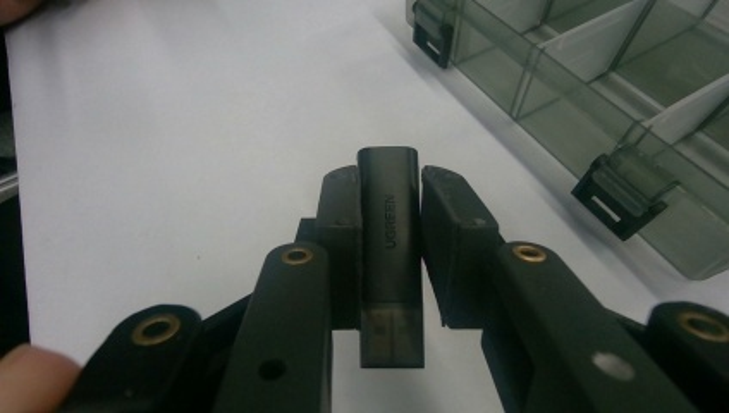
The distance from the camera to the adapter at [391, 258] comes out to 9.2 cm.
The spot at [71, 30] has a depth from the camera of 24.7 cm.
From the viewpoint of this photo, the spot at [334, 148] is 17.9 cm away.
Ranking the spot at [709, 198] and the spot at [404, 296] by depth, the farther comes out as the spot at [709, 198].
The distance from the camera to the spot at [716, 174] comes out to 15.5 cm.
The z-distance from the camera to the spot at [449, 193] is 8.6 cm.
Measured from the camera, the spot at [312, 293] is 6.2 cm away.
